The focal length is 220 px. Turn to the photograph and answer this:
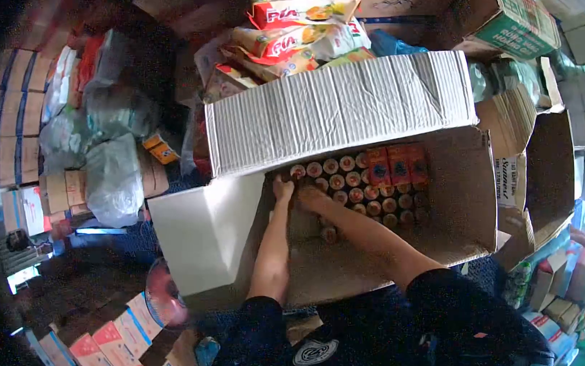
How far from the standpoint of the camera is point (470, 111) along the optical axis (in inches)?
10.80

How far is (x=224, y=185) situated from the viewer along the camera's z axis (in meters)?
0.379

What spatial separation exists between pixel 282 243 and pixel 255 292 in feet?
0.420

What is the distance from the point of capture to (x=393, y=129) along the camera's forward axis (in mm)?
304

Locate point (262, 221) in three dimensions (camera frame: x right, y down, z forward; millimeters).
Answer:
(-74, 92, 532)

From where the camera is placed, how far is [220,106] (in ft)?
1.161

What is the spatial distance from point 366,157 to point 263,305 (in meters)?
0.492

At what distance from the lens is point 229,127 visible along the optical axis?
353mm

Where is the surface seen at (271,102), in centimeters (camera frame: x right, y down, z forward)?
(-3.5, -12.7, 33.3)

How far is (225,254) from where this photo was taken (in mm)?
387

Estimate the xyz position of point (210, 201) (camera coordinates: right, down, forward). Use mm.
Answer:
(-143, 31, 366)

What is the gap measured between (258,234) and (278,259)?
0.101 m

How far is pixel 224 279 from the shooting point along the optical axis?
0.379m

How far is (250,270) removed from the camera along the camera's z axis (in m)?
0.391

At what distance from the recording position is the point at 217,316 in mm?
349
